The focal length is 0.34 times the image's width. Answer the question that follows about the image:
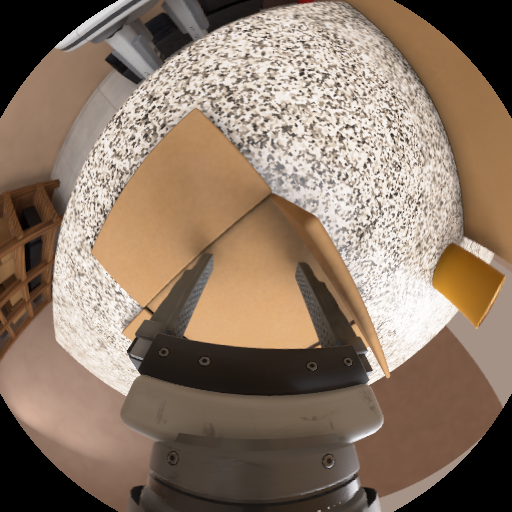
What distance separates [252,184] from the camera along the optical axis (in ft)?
0.467

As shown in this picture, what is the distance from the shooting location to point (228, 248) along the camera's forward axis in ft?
0.566

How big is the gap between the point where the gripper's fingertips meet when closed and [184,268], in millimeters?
79

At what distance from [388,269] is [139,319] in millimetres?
368

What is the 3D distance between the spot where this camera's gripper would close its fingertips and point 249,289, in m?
0.039

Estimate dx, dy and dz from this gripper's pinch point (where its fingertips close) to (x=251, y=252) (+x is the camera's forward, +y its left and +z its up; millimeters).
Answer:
(7, 4, 13)

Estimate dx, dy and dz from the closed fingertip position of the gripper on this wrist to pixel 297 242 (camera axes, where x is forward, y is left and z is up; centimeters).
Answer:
(0.4, -4.2, 2.3)

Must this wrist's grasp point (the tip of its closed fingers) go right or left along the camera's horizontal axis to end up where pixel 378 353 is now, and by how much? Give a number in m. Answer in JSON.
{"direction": "right", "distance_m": 0.090}

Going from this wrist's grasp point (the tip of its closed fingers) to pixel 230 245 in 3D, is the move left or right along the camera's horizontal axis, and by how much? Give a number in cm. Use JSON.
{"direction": "left", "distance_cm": 2.4}

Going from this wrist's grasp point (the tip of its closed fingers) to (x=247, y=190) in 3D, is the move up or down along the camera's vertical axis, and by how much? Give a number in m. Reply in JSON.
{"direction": "up", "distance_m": 0.066}

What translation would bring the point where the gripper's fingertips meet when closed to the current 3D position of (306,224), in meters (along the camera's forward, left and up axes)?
(-0.115, -0.017, 0.019)

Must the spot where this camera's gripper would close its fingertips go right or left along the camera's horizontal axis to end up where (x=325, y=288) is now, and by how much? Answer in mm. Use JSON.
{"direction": "right", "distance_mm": 53}

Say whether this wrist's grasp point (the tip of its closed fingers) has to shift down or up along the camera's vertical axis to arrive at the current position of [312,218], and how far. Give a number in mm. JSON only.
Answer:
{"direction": "up", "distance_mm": 21}

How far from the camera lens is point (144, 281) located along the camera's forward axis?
0.180 metres

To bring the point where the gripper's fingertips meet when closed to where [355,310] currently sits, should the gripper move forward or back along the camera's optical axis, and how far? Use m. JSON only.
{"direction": "back", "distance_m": 0.097}

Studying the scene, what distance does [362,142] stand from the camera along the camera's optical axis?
0.436ft

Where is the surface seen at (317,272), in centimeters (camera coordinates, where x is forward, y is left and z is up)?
(18.8, -6.9, -1.9)

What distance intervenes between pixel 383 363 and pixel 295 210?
0.148 meters

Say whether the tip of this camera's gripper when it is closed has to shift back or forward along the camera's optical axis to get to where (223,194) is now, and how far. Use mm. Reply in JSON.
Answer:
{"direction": "back", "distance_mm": 23}

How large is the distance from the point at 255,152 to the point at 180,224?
97 mm
